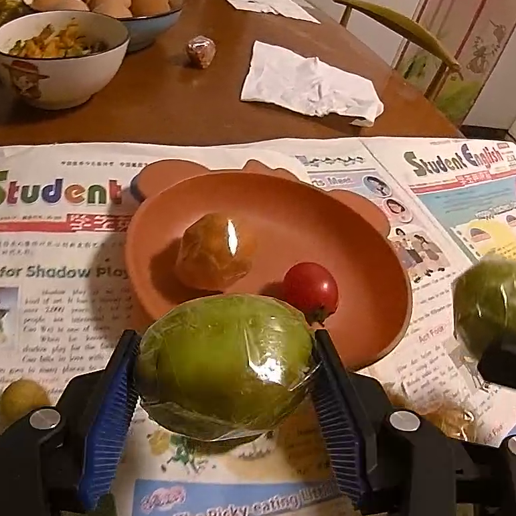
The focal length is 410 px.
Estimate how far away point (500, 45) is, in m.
1.78
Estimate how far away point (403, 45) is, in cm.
159.2
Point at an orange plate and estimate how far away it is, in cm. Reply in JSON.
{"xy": [298, 221], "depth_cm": 25.8}
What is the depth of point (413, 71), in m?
1.75
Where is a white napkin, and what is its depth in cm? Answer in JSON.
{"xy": [306, 85], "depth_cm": 42.4}
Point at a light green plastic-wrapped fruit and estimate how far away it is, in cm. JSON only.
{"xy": [224, 366], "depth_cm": 9.4}
